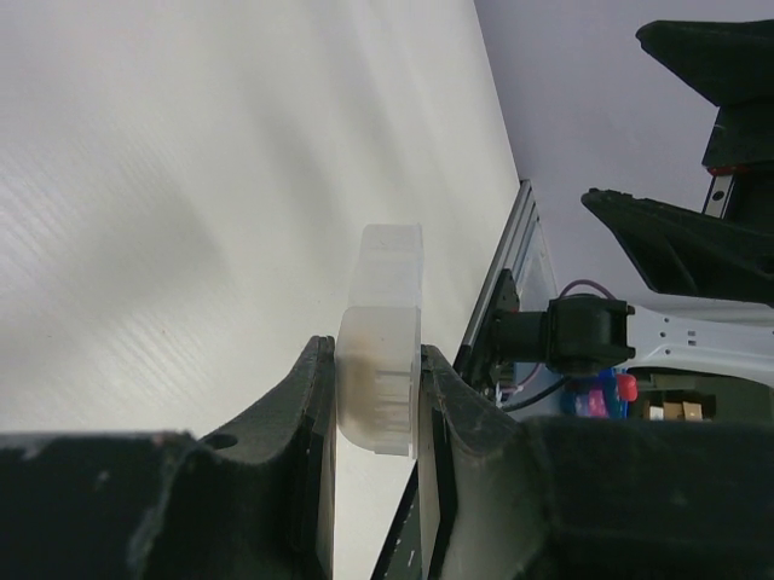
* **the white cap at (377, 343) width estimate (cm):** 2
